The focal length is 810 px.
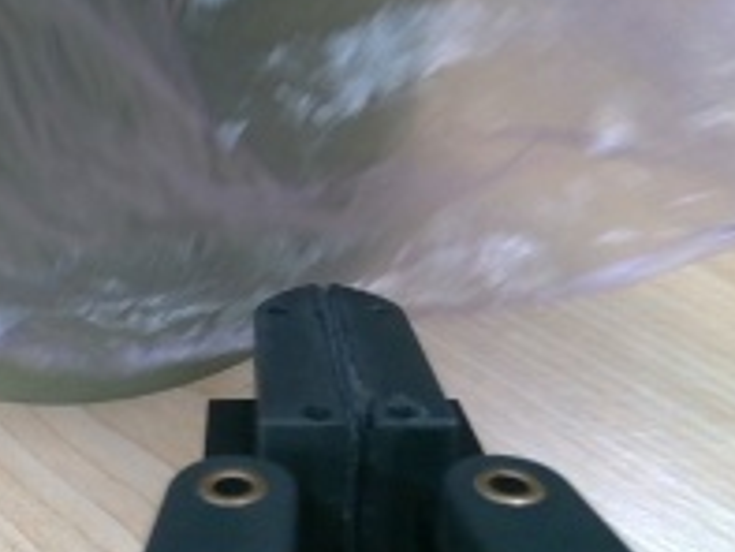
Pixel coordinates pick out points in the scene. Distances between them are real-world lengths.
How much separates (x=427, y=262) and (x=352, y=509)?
0.12 meters

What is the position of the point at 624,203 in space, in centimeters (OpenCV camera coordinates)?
(6.3, -1.8, 21.2)

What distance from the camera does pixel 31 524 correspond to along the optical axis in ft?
0.51

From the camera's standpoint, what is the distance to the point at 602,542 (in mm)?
67

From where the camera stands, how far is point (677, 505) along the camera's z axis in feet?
0.55

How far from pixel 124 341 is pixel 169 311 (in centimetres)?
1.2

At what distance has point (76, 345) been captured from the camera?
0.17 m

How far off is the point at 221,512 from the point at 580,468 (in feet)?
0.39

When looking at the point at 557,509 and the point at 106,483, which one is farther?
the point at 106,483

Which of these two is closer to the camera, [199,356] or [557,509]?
[557,509]

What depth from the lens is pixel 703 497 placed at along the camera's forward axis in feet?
0.55

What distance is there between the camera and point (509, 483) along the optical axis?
0.247 feet

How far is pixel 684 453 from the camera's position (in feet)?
0.57

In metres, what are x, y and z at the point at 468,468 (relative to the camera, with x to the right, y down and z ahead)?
(0.009, 0.018, 0.076)

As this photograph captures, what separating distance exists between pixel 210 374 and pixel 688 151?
0.451ft

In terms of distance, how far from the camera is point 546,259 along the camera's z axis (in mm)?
201

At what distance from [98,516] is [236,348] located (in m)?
0.05

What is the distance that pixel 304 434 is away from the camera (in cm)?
7.9

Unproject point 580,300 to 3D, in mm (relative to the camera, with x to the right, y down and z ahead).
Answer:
(49, 6, 198)
